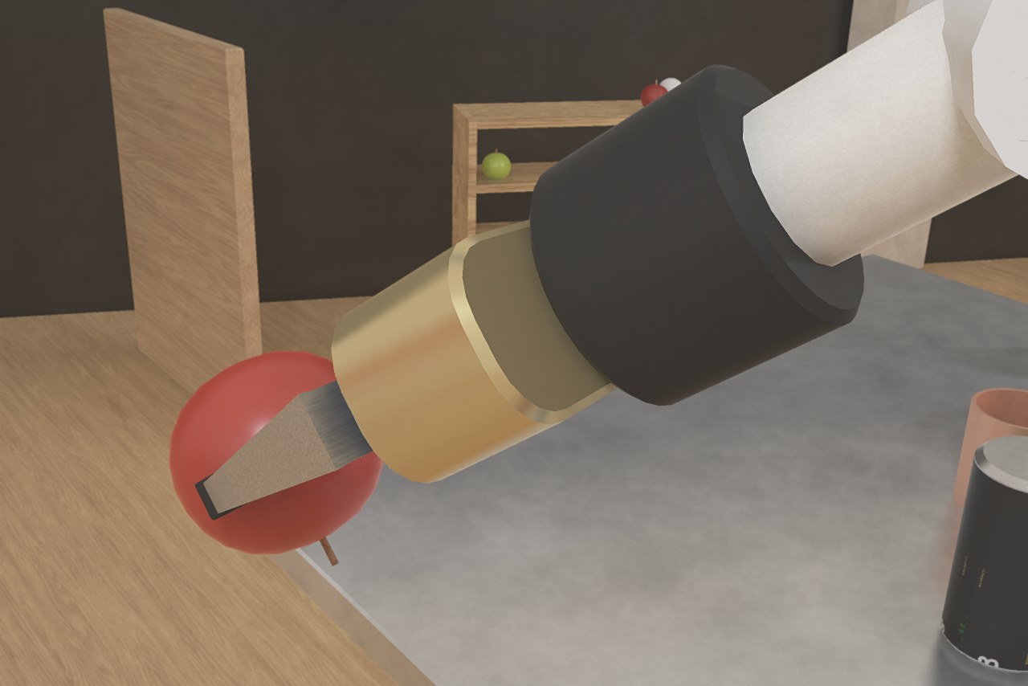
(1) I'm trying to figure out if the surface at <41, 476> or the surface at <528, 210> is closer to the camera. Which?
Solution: The surface at <41, 476>
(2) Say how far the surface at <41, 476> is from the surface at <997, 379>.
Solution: 6 feet
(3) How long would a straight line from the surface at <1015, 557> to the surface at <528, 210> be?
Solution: 9 feet
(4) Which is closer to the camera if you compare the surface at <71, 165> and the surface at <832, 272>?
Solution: The surface at <832, 272>
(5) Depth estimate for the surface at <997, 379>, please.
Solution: 3 feet
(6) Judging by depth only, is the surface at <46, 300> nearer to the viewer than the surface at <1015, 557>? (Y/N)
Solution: N
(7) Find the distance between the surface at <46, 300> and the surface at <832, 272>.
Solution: 11 feet
